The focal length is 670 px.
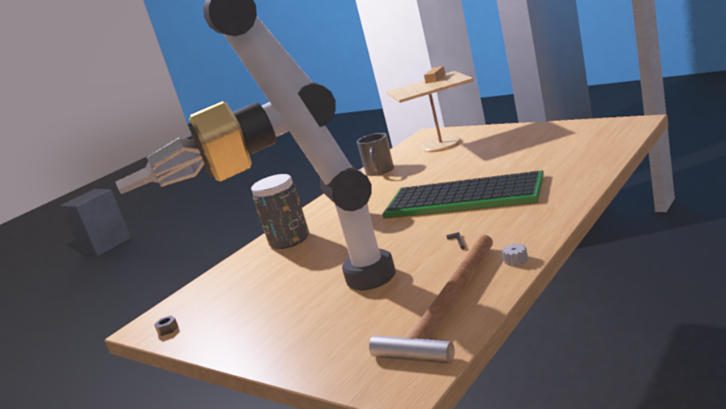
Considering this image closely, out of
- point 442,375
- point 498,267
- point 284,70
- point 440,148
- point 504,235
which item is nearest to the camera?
point 442,375

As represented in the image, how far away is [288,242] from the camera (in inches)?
51.55

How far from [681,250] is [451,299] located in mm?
1547

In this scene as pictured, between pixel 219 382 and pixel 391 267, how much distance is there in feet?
1.04

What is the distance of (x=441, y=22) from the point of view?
254.4 cm

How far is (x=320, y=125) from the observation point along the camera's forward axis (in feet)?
3.26

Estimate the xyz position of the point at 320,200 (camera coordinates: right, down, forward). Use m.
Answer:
(-0.097, -0.010, 1.538)

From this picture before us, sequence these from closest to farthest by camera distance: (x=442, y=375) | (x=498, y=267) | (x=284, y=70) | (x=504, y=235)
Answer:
(x=442, y=375), (x=284, y=70), (x=498, y=267), (x=504, y=235)

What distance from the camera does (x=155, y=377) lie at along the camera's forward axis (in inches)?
90.46

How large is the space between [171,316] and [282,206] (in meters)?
0.29

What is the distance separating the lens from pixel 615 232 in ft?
7.94

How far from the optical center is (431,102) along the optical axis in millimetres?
1648

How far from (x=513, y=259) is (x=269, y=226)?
49.8 centimetres

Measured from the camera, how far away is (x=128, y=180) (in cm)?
94.2

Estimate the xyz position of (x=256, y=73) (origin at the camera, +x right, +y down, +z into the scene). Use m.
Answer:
(-0.150, -0.184, 0.948)

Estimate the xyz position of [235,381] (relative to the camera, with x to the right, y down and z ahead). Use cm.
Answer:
(-17.8, 24.6, 94.2)

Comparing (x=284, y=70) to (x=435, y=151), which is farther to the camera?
(x=435, y=151)

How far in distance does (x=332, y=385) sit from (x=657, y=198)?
196.2 centimetres

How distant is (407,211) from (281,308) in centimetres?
34.5

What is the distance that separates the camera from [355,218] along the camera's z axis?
104.4 cm

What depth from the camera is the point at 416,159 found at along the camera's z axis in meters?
1.63

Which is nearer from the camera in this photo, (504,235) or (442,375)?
(442,375)
